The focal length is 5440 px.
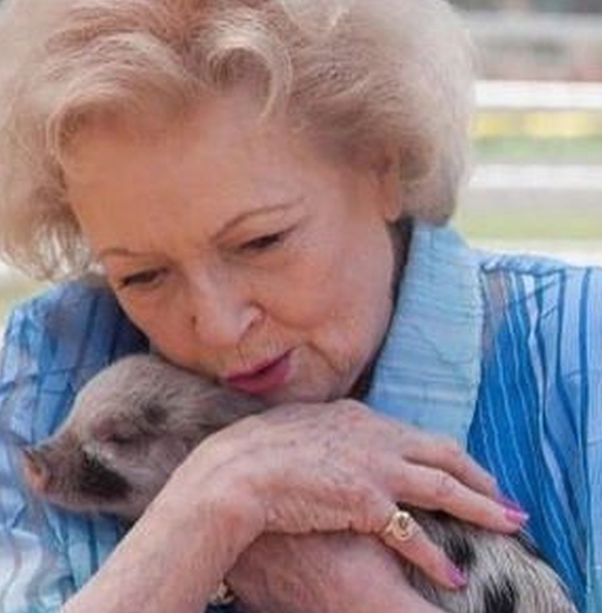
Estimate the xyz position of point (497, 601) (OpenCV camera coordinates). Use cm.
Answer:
(17, 25, 455)

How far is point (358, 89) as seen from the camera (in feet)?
14.9

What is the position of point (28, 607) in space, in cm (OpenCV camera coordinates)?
(-23, 26, 465)

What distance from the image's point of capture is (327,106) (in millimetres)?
4524

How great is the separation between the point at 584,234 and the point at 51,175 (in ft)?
92.4

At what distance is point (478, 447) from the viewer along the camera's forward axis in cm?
476

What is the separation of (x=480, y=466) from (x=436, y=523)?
116mm

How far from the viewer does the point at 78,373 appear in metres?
4.92

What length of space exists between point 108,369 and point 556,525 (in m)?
0.42

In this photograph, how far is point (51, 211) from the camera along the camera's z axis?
191 inches

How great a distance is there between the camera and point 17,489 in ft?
15.7

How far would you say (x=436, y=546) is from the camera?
4.57 meters

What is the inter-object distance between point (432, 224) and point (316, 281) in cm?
37

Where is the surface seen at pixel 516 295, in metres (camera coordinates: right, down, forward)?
(0.19, -0.01, 4.83)

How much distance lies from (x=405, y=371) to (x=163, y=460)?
0.23 meters

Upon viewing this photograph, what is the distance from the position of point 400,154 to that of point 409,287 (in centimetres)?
13

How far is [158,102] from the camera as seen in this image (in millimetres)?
4419

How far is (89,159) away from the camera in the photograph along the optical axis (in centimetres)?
453
